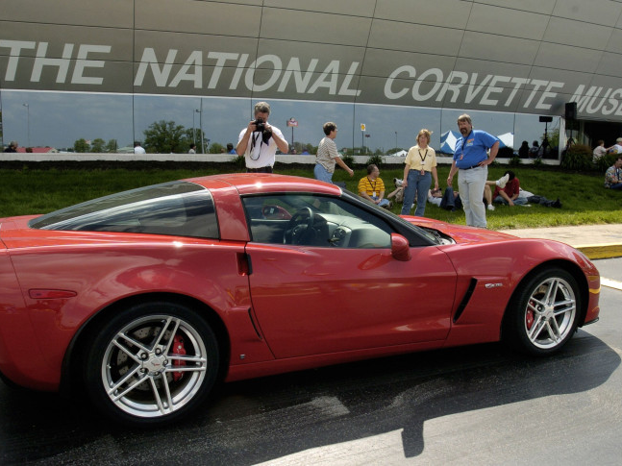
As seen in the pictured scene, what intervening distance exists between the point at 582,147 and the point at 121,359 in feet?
71.4

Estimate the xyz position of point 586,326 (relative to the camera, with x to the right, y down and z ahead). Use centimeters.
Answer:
(223, 75, 456)

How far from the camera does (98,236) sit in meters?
2.86

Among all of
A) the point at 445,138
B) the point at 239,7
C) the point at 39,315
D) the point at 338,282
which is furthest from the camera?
the point at 445,138

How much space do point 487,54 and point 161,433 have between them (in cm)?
1939

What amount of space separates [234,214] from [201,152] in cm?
1367

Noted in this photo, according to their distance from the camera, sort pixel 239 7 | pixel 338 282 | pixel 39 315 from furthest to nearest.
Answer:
pixel 239 7, pixel 338 282, pixel 39 315

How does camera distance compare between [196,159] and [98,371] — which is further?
[196,159]

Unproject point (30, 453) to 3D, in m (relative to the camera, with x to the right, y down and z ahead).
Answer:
(-1.26, 0.99, 2.55)

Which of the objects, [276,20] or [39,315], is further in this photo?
[276,20]

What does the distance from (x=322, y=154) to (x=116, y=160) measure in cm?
821

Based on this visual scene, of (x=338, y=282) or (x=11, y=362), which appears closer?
(x=11, y=362)

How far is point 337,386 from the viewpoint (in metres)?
3.35

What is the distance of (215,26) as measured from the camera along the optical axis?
15.4 meters

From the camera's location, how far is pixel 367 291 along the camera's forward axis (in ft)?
10.5

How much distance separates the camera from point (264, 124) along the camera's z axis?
6874 millimetres

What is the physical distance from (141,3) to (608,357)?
14.3m

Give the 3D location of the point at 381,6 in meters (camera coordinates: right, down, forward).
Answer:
(2.10, -6.78, 16.91)

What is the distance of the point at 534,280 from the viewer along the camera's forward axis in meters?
3.68

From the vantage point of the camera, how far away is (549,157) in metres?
22.1

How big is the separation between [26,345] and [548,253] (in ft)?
10.2

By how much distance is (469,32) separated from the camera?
61.2 feet

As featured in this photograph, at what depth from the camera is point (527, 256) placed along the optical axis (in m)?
3.67
